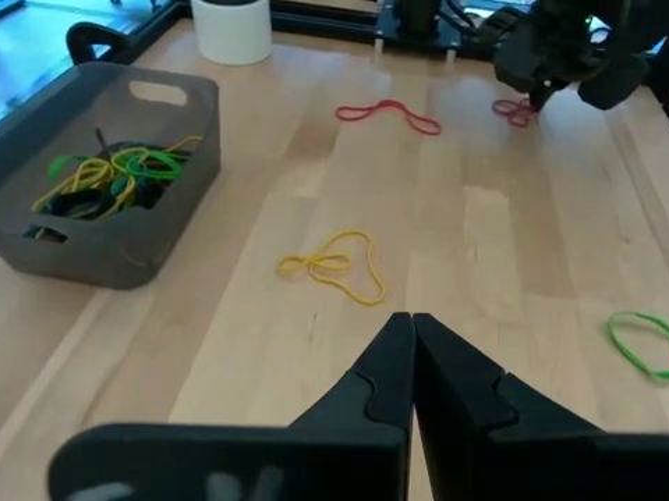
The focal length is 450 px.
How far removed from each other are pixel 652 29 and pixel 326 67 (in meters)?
0.383

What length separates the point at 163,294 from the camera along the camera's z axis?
0.350m

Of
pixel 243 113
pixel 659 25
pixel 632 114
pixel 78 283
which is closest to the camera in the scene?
pixel 78 283

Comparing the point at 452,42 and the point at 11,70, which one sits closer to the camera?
the point at 452,42

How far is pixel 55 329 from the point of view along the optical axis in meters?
0.325

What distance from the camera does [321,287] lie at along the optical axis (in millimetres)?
363

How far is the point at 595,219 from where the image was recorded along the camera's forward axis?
1.433ft

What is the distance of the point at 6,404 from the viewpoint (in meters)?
0.287

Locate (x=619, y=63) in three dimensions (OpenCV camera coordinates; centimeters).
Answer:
(28.6, -18.8, 43.8)

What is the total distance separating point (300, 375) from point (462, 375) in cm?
25.1

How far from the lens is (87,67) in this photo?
0.421 metres

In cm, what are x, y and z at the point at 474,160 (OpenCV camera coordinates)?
(15.5, -9.9, 49.3)

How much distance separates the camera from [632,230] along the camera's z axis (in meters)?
0.428

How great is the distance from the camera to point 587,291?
0.372 m

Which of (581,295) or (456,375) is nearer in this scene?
(456,375)

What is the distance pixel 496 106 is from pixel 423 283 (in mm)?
330

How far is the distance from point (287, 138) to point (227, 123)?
0.073 meters

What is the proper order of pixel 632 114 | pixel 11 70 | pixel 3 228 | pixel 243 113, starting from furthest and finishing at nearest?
pixel 11 70, pixel 632 114, pixel 243 113, pixel 3 228

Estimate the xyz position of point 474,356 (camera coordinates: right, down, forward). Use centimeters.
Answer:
(2.5, 1.9, 7.8)

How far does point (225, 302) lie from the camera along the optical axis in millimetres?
348

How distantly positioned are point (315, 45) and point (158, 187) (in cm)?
39.0

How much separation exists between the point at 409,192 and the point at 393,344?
1.238ft

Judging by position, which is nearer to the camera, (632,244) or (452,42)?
(632,244)
